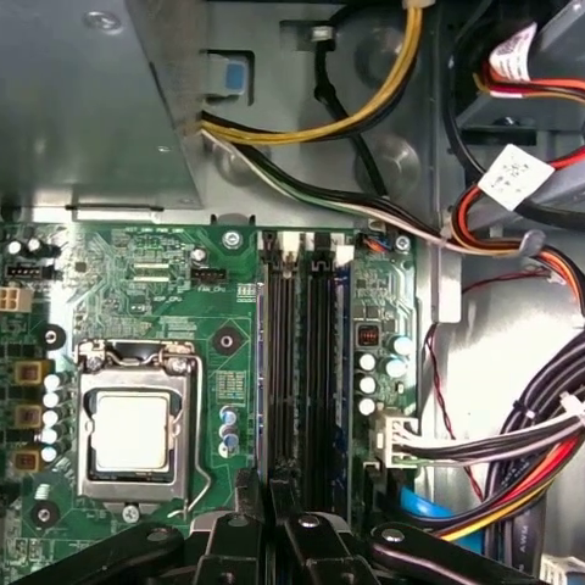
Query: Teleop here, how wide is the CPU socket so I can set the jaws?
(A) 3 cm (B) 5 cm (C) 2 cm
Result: (B) 5 cm
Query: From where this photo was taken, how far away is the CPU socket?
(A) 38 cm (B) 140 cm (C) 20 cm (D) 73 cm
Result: (C) 20 cm
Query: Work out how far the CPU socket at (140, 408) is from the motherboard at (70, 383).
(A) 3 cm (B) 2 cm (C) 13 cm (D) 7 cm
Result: (A) 3 cm
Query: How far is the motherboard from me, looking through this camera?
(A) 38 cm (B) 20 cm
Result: (B) 20 cm
